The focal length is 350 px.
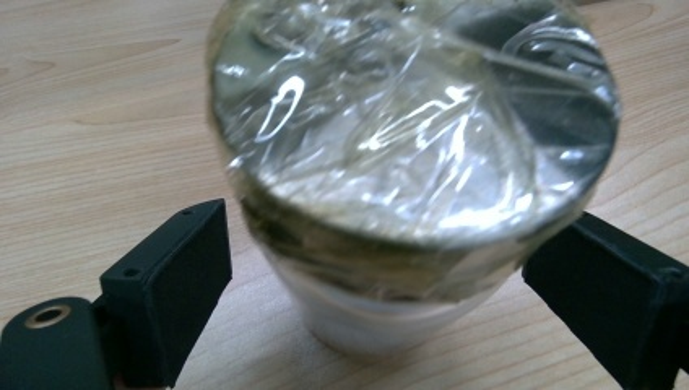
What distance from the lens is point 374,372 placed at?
12.5 centimetres

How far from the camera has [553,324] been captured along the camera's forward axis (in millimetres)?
132

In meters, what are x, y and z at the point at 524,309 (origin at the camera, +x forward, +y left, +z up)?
(0.134, -0.069, -0.044)

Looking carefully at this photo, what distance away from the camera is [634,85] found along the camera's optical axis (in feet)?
0.622

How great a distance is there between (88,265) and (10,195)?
2.31 inches

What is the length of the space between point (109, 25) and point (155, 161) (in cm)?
11.9

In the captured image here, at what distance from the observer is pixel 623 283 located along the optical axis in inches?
2.53

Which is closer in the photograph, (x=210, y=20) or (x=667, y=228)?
(x=667, y=228)

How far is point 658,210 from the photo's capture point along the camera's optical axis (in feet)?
0.504

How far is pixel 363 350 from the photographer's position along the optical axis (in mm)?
127

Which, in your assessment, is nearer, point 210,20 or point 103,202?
point 103,202

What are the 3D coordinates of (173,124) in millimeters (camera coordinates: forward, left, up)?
(181, 88, 37)

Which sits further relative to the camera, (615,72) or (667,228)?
(615,72)

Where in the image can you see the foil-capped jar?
(407, 163)

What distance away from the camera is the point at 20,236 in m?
0.152

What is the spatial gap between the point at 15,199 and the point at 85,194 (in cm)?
3.2

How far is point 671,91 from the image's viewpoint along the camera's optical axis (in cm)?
18.7

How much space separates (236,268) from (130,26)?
0.180m
